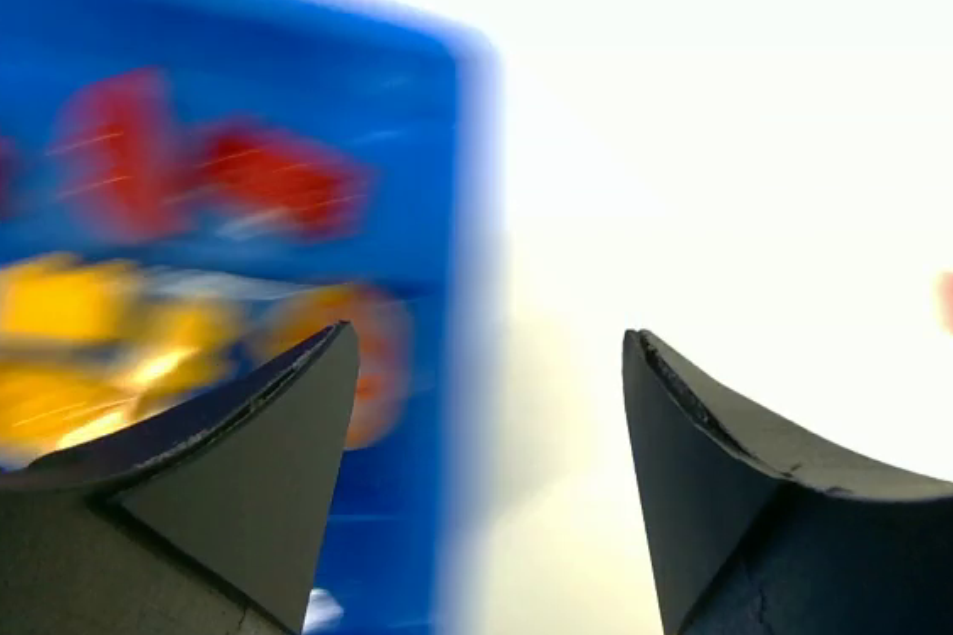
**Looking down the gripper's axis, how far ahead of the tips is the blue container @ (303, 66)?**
14.9 cm

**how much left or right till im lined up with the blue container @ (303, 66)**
left 8.2 cm

